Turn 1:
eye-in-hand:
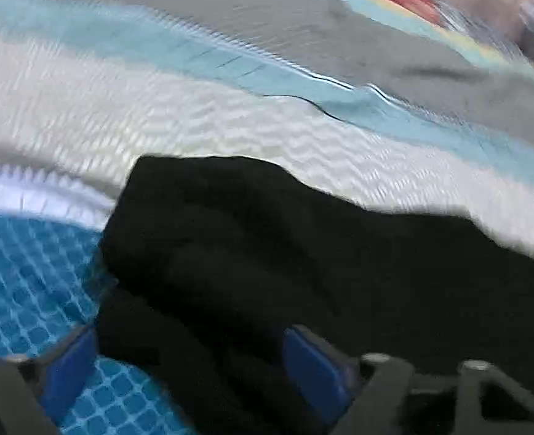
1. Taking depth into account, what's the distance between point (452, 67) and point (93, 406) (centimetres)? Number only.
76.7
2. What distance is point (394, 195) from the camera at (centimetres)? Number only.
47.4
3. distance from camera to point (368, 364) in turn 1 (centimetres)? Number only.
10.2
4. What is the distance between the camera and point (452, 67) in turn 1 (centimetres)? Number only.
73.5
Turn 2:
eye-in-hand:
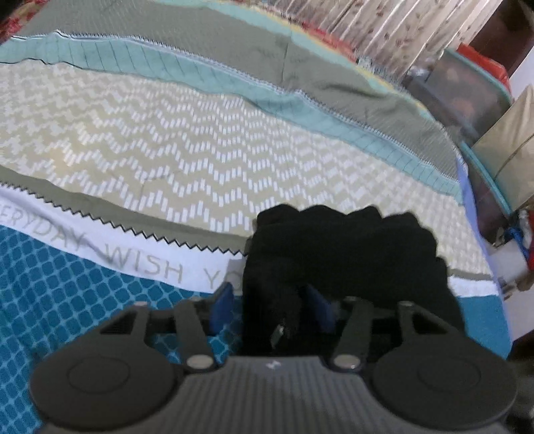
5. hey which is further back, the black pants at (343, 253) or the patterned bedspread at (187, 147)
patterned bedspread
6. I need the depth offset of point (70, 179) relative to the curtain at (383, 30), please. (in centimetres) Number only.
-71.6
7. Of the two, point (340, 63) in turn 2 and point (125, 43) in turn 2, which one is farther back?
point (340, 63) in turn 2
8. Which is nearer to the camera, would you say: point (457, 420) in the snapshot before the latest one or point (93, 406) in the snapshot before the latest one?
point (457, 420) in the snapshot before the latest one
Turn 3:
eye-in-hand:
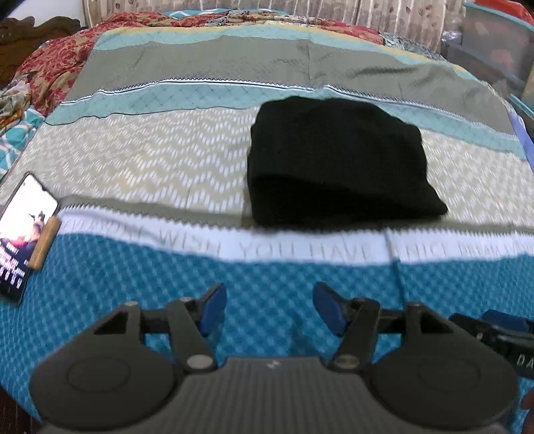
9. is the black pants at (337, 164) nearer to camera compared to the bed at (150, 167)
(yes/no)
Yes
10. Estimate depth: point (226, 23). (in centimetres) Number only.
66.8
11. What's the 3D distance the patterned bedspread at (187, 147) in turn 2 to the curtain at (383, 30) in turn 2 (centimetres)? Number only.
129.8
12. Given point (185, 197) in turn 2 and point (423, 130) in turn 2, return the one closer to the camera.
point (185, 197) in turn 2
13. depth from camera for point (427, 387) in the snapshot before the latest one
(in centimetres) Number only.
4.3
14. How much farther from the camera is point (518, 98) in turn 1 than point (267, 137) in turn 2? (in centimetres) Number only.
41.9
